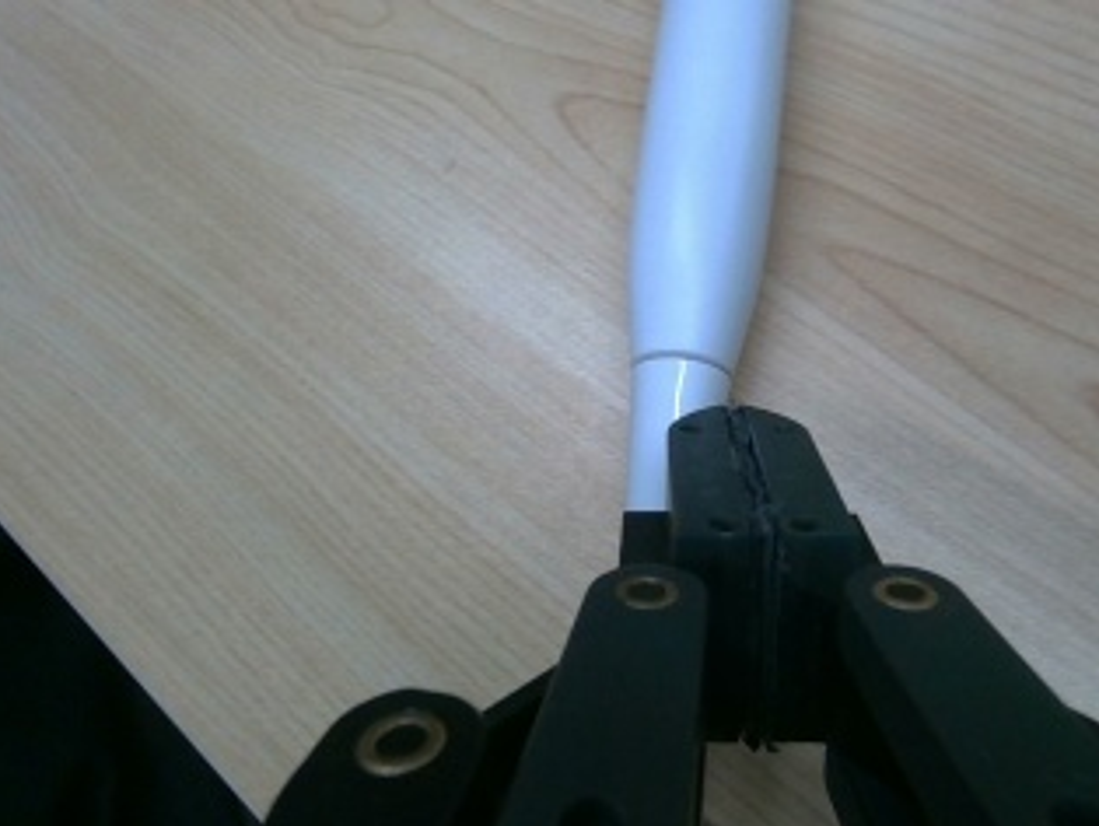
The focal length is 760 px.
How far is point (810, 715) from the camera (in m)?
0.077
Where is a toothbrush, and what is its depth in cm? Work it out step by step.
Pixel: (708, 166)
Edges: (631, 247), (760, 260)
Size in pixels = √((760 − 631)² + (260 − 247)²) = 130 px
Actual size ≈ 2.3 cm
Depth = focal length × actual size / size in pixels = 760 × 2.3 / 130 = 13.4 cm
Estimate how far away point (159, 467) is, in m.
0.144
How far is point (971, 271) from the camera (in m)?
0.134
